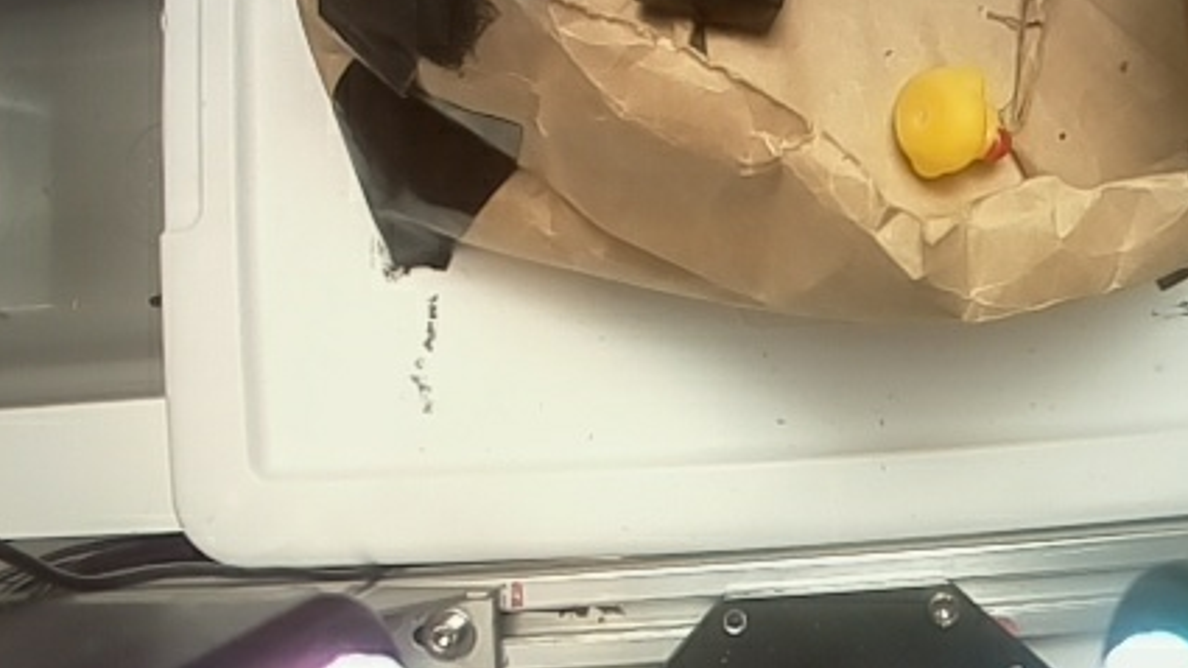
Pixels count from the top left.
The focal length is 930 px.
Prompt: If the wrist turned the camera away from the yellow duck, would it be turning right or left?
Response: left

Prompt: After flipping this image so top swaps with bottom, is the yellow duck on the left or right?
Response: right

